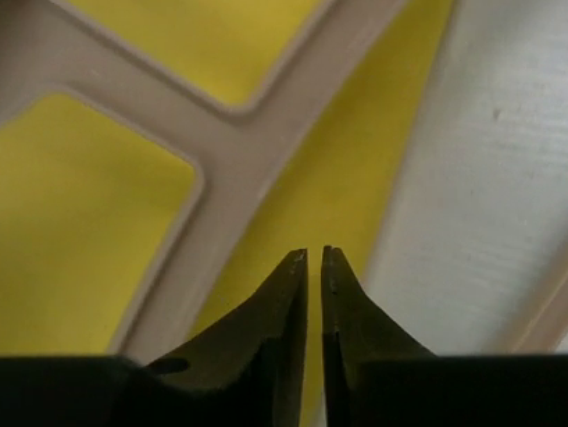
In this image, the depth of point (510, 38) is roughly 7.0 inches.
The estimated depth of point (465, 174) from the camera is 7.1 inches.
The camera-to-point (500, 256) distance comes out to 6.8 inches.
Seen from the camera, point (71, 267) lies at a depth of 8.3 inches.
